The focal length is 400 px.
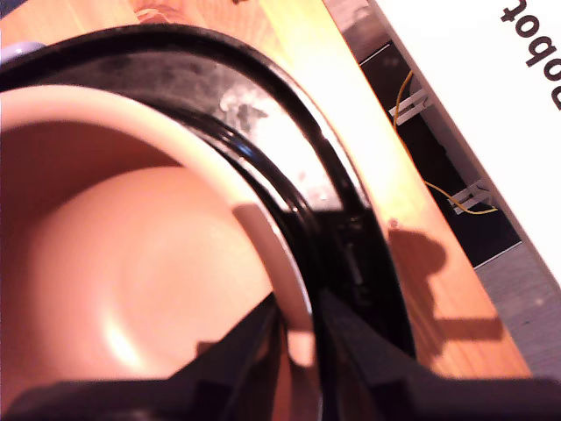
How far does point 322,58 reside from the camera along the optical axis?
286 mm

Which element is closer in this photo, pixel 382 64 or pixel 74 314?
pixel 74 314

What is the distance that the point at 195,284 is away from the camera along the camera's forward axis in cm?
15.6

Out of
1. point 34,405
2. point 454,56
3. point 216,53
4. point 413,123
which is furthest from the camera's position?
point 413,123

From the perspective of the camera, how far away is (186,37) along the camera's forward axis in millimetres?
142

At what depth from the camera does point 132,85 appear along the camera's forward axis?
145mm

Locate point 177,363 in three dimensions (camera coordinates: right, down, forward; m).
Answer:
(-0.042, 0.062, 0.159)

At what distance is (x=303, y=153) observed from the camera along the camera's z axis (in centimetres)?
14.0

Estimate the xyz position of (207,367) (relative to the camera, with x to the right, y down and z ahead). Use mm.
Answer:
(-16, 34, 84)

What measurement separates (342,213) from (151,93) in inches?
3.21

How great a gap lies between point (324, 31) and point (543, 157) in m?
0.171

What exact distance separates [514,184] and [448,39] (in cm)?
10.7

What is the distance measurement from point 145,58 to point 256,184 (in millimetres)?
61

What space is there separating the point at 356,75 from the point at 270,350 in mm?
229

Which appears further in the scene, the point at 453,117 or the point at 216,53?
the point at 453,117

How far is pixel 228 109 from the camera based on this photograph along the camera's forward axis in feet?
0.466

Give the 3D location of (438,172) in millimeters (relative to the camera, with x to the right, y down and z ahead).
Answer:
(265, -63, 679)

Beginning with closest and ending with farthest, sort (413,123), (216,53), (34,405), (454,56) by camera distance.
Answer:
1. (34,405)
2. (216,53)
3. (454,56)
4. (413,123)

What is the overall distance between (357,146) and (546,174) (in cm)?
12.4

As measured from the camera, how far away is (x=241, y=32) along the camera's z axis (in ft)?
0.954

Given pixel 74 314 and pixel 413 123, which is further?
pixel 413 123

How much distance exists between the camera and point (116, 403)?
0.056 meters

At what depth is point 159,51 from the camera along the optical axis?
0.144 meters
